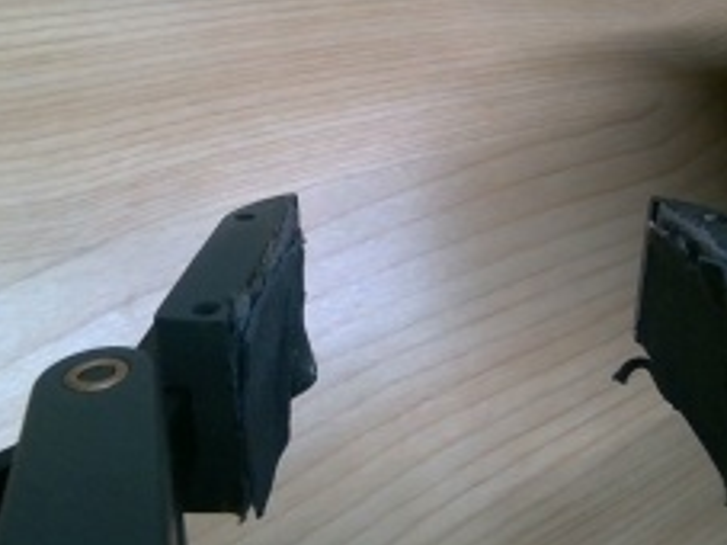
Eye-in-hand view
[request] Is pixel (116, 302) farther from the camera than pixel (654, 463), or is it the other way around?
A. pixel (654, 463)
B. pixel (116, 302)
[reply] A.
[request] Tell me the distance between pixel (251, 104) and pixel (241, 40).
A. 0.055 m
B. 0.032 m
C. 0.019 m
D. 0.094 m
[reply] C.
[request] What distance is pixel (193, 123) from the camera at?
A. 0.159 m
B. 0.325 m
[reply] A.
